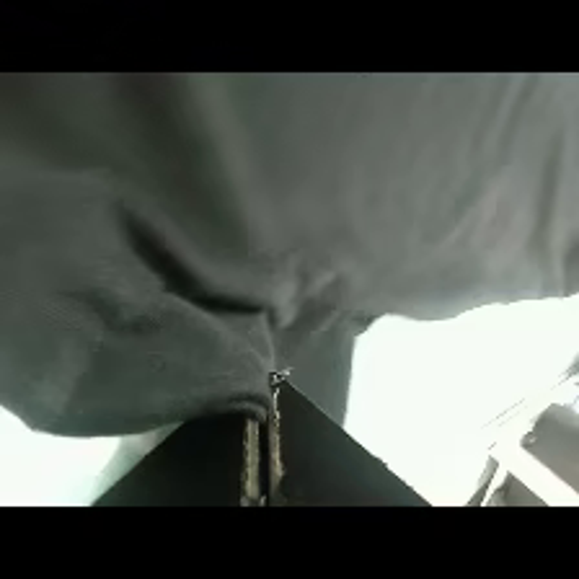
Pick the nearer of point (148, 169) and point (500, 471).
point (148, 169)
